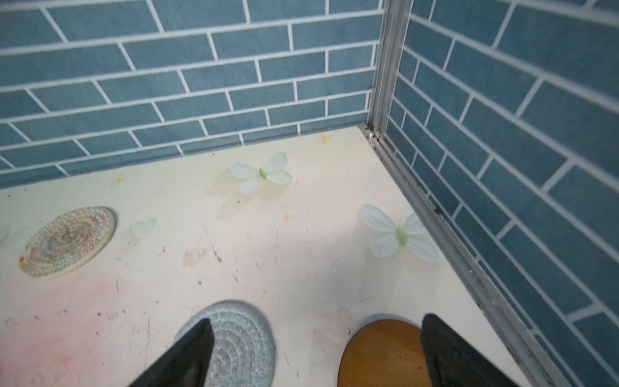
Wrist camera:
A string stretched from pixel (x=64, y=210) to the brown disc near (x=381, y=355) would measure 49.9 cm.
The distance of pixel (x=382, y=188) from the blue-grey round near (x=240, y=337) is about 27.5 cm.
When the blue-grey round near (x=240, y=337) and pixel (x=397, y=107) are compared by distance to the camera, the closer is the blue-grey round near (x=240, y=337).
Between pixel (x=155, y=330) and pixel (x=242, y=198), the distance is 18.6 cm.
